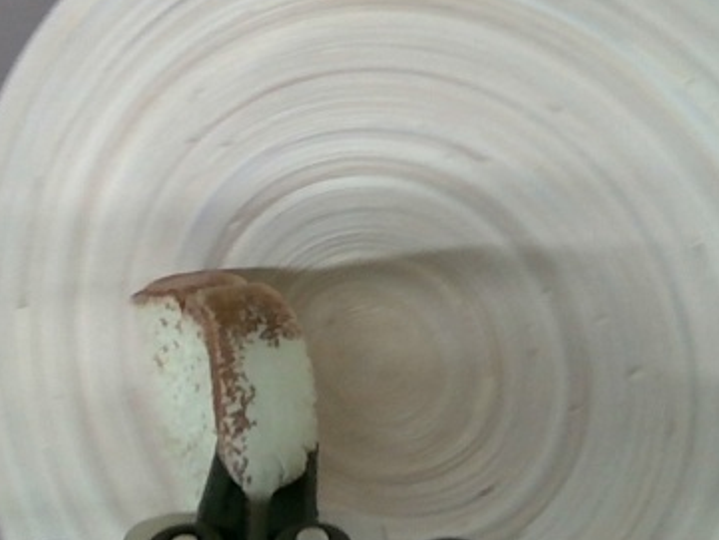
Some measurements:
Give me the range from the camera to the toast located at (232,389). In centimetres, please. 13.4 centimetres
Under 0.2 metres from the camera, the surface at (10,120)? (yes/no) no
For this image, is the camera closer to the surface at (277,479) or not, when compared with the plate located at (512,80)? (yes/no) yes
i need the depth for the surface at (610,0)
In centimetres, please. 20.9 centimetres
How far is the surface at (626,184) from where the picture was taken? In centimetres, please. 21.9 centimetres
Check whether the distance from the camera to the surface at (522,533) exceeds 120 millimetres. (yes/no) yes
